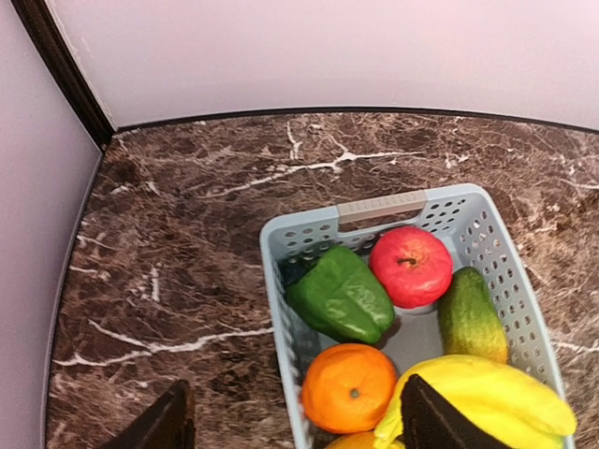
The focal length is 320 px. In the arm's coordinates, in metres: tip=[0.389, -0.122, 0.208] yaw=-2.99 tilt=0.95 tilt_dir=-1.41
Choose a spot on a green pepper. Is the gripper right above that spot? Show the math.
Green pepper: at (340, 298)
Where the gripper would land: (301, 396)
Offset right in the picture ~ 0.031 m
Offset up in the picture ~ 0.075 m
Picture right, in the arm's axes = (cos(yaw), sin(yaw)) = (cos(-2.99), sin(-2.99)) = (-0.989, -0.151)
Picture up, in the arm's axes = (-sin(yaw), cos(yaw)) = (0.151, -0.989)
Move = offset right * picture right + offset up * picture up = 0.031 * (-0.989, -0.151) + 0.075 * (0.151, -0.989) = (-0.019, -0.079) m
New position = tip + move = (0.389, -0.122) + (-0.019, -0.079) = (0.370, -0.201) m
Distance to move = sqrt((-0.019)**2 + (-0.079)**2) = 0.081 m
Lined up (within 0.02 m)? 0.081 >= 0.02, so no
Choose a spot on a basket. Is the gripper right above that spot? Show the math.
Basket: at (460, 214)
Where the gripper would land: (301, 396)
Offset right in the picture ~ 0.160 m
Offset up in the picture ~ 0.156 m
Picture right, in the arm's axes = (cos(yaw), sin(yaw)) = (cos(-2.99), sin(-2.99)) = (-0.989, -0.151)
Picture up, in the arm's axes = (-sin(yaw), cos(yaw)) = (0.151, -0.989)
Move = offset right * picture right + offset up * picture up = 0.160 * (-0.989, -0.151) + 0.156 * (0.151, -0.989) = (-0.135, -0.178) m
New position = tip + move = (0.389, -0.122) + (-0.135, -0.178) = (0.254, -0.300) m
Distance to move = sqrt((-0.135)**2 + (-0.178)**2) = 0.223 m
Lined up (within 0.02 m)? 0.223 >= 0.02, so no
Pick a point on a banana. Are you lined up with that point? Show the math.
Banana: at (466, 379)
Where the gripper would land: (301, 396)
Offset right in the picture ~ 0.120 m
Offset up in the picture ~ 0.001 m
Picture right, in the arm's axes = (cos(yaw), sin(yaw)) = (cos(-2.99), sin(-2.99)) = (-0.989, -0.151)
Picture up, in the arm's axes = (-sin(yaw), cos(yaw)) = (0.151, -0.989)
Move = offset right * picture right + offset up * picture up = 0.120 * (-0.989, -0.151) + 0.001 * (0.151, -0.989) = (-0.119, -0.019) m
New position = tip + move = (0.389, -0.122) + (-0.119, -0.019) = (0.270, -0.141) m
Distance to move = sqrt((-0.119)**2 + (-0.019)**2) = 0.121 m
Lined up (within 0.02 m)? 0.121 >= 0.02, so no
